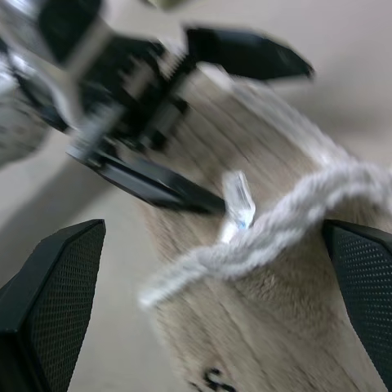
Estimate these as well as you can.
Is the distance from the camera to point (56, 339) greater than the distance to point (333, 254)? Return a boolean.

false

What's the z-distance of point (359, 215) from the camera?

approximately 10.9 cm

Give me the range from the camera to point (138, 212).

approximately 22.0 cm

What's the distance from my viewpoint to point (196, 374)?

approximately 14.6 cm

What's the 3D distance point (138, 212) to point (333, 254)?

approximately 14.7 cm

